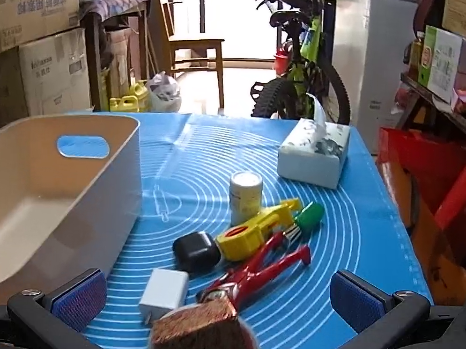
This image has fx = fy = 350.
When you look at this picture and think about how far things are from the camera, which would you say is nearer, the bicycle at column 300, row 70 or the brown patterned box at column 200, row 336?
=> brown patterned box
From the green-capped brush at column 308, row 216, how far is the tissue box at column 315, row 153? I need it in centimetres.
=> 11.3
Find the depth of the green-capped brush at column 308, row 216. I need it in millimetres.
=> 387
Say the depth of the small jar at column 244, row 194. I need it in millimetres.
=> 376
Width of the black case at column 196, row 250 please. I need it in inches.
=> 1.8
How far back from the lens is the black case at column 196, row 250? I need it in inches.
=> 13.3
